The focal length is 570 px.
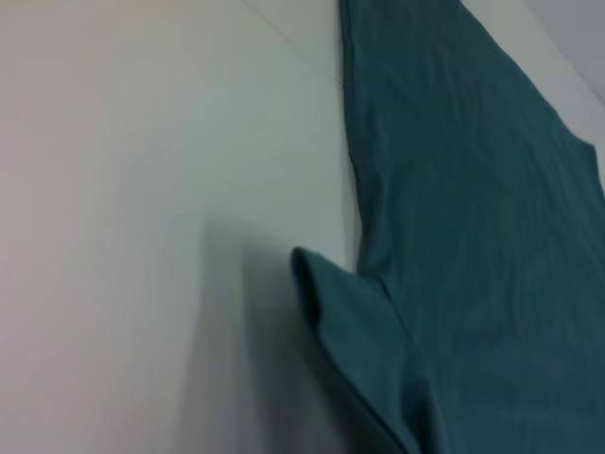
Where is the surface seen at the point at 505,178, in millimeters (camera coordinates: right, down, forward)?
(182, -46, 504)

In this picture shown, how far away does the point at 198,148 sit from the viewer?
0.240 meters

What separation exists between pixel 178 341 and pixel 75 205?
0.056 m

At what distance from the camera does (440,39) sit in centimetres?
52.5

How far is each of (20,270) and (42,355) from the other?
0.083 feet

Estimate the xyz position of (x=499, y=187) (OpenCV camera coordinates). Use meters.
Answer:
(0.170, -0.036, 0.485)

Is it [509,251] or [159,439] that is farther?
[509,251]

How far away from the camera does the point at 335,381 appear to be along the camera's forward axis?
0.223 m

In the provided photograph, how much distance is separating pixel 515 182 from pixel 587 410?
0.663ft

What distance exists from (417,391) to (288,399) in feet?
0.257

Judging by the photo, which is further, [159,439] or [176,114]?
[176,114]

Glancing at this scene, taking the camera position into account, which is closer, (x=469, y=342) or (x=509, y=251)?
(x=469, y=342)

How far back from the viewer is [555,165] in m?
0.639

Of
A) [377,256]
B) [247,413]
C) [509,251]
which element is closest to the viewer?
[247,413]

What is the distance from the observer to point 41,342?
0.529 ft

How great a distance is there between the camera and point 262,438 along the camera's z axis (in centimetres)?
20.2

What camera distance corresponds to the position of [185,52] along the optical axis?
0.853 ft

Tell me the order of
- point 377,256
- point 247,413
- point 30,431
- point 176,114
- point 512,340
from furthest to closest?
1. point 512,340
2. point 377,256
3. point 176,114
4. point 247,413
5. point 30,431

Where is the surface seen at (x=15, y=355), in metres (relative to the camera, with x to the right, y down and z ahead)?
(-0.075, 0.033, 0.155)

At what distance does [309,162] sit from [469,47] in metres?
0.354

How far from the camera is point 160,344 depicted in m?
0.188

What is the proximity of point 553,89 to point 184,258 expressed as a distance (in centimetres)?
74.8

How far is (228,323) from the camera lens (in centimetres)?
21.2
